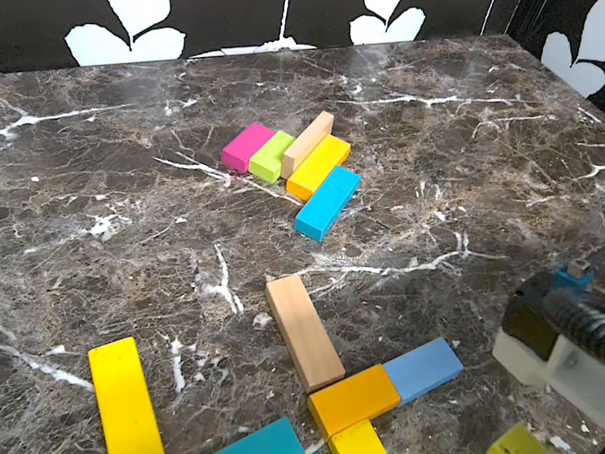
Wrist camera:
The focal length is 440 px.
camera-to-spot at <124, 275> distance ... 0.352 m
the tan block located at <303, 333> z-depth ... 0.323 m
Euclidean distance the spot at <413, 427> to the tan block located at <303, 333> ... 0.102 m
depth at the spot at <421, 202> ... 0.464 m
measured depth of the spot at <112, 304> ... 0.334 m
